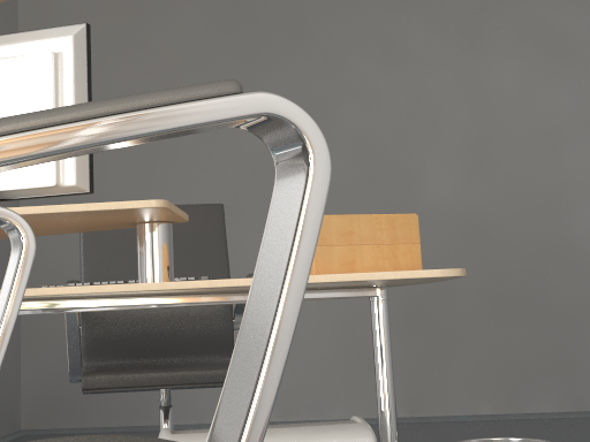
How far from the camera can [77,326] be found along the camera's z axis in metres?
2.89

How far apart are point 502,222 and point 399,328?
922mm

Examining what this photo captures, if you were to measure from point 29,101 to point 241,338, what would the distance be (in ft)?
5.50

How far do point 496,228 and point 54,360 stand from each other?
2.90 meters

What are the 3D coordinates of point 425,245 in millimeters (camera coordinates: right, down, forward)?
(812, 150, 6495)

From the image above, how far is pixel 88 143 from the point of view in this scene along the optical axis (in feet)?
1.67

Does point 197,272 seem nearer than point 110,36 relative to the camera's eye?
Yes

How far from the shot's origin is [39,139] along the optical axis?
19.5 inches

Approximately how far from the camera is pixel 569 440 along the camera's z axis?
17.3 feet

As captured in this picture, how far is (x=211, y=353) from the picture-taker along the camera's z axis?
3.30 meters

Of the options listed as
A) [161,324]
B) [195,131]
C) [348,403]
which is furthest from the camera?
[348,403]

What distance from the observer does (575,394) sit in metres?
6.38

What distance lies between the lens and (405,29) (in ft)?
21.7

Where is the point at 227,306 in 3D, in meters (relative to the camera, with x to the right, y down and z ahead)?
(-0.22, 0.27, 3.30)

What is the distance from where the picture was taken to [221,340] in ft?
10.8

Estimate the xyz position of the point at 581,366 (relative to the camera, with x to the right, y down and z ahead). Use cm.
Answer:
(172, 87, 639)

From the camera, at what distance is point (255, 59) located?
21.8ft

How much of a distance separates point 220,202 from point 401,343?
56.3 inches

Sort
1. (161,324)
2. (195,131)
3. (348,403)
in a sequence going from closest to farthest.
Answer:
(195,131) < (161,324) < (348,403)

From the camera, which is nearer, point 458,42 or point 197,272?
point 197,272

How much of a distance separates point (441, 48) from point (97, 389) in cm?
442

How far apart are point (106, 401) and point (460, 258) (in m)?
2.39
